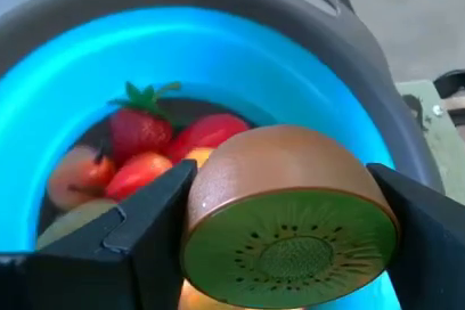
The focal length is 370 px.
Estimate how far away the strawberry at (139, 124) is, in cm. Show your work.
Physical span ≈ 2.9 cm
Edges: (111, 124), (170, 124)
Span in pixels = 170 - 111 = 59 px
Distance from the camera = focal length × physical span / span in pixels = 370 × 2.9 / 59 = 18.2 cm
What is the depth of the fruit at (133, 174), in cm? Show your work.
Physical span ≈ 3.0 cm
Edges: (104, 194), (161, 156)
Span in pixels = √((161 - 104)² + (194 - 156)²) = 69 px
Distance from the camera = focal length × physical span / span in pixels = 370 × 3.0 / 69 = 16.1 cm
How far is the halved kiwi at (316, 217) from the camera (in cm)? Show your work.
Physical span ≈ 4.3 cm
Edges: (188, 217), (393, 217)
Span in pixels = 393 - 188 = 205 px
Distance from the camera = focal length × physical span / span in pixels = 370 × 4.3 / 205 = 7.8 cm
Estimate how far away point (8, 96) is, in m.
0.138
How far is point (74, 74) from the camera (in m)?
0.161
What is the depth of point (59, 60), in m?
0.153
